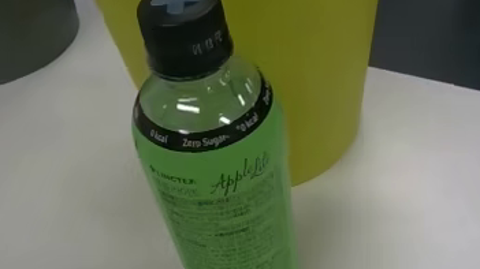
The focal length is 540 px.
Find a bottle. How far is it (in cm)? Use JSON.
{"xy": [212, 145], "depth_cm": 19.8}
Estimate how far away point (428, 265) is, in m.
0.330
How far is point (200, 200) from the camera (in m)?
0.215
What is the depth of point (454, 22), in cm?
166.4
